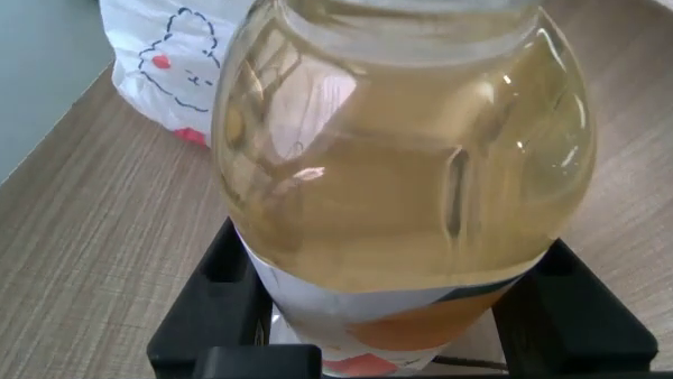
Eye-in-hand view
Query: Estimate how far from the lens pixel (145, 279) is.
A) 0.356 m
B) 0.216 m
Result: B)
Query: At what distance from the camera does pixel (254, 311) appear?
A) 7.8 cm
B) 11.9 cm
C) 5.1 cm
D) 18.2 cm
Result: A)
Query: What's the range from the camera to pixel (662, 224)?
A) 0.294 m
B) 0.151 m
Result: A)
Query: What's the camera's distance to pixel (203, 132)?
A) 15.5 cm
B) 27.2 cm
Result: B)
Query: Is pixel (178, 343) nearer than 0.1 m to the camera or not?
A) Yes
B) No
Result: A)
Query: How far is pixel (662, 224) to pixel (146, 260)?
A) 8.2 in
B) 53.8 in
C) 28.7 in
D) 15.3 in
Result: D)
